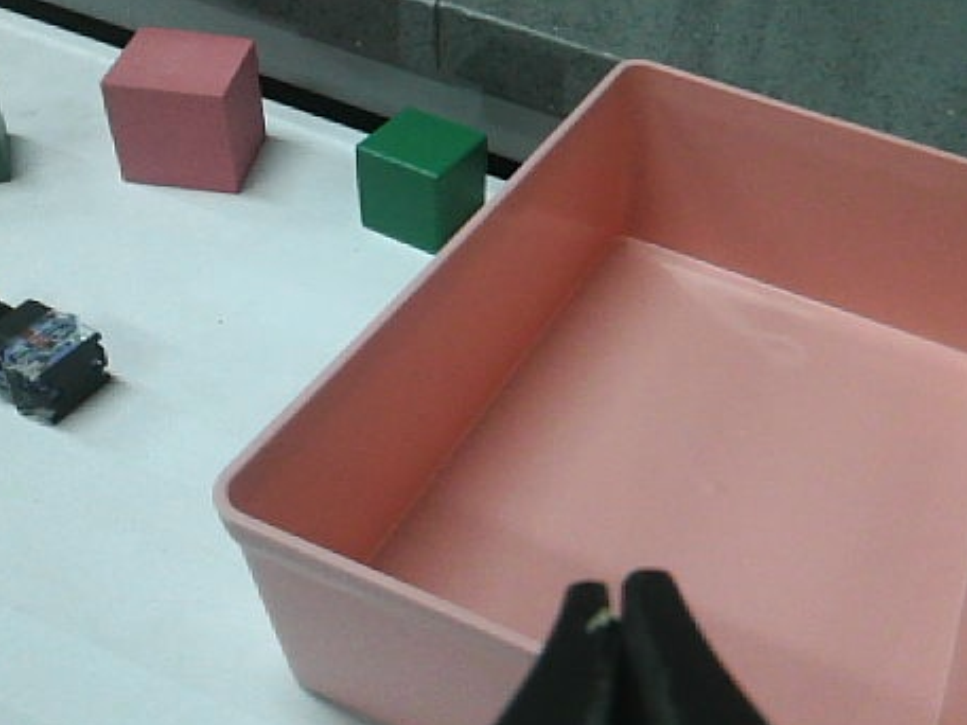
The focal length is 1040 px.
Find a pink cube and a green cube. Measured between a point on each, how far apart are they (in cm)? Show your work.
Pink cube: pixel (181, 90), depth ≈ 51.8 cm
Green cube: pixel (420, 164), depth ≈ 51.6 cm
Difference across the image ≈ 12.3 cm
Depth difference = 51.8 - 51.6 = 0.2 cm
Distance = √(difference across the image² + depth difference²) = √(12.3² + 0.2²) = 12.3 cm
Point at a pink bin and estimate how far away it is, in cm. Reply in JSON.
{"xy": [760, 348], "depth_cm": 51.7}
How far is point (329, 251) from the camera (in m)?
0.536
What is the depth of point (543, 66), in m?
0.538
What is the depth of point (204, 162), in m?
0.545
